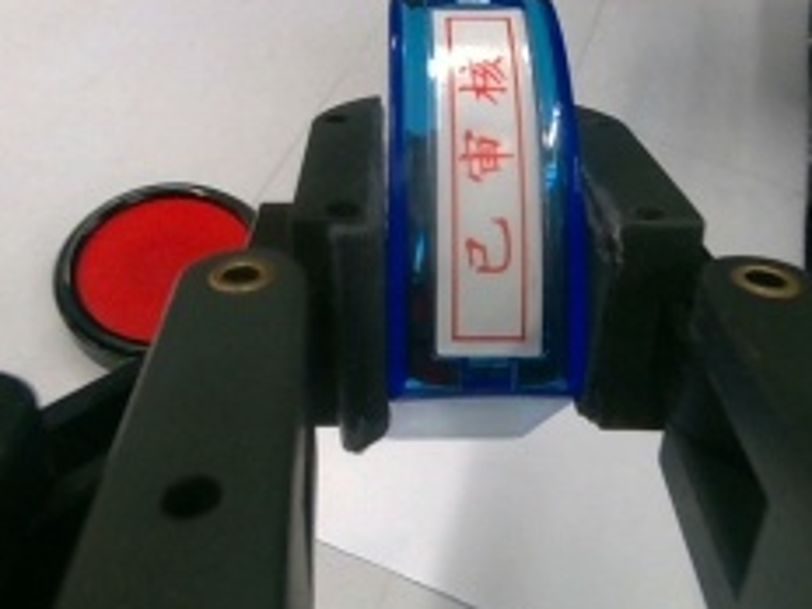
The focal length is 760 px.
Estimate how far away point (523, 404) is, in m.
0.098
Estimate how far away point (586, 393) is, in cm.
9.4
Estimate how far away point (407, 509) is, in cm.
21.2
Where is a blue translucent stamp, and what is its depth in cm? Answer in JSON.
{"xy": [484, 281], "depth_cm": 9.5}
